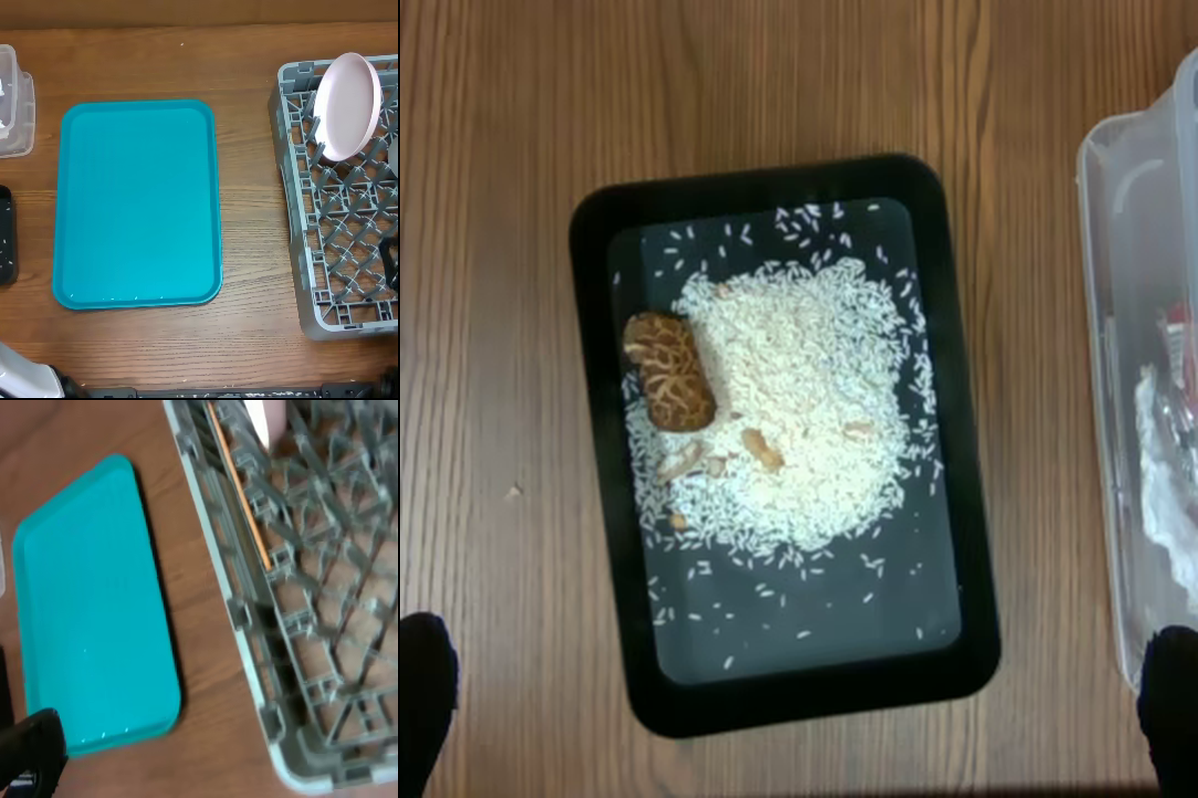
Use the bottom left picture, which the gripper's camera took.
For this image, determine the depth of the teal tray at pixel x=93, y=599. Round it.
~56 centimeters
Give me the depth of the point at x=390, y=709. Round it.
~31 centimeters
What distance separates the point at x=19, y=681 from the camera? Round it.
~64 centimeters
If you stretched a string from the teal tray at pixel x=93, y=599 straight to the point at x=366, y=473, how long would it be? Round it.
~41 centimeters
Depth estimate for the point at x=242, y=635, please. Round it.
~31 centimeters
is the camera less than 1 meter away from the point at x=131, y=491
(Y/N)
Y
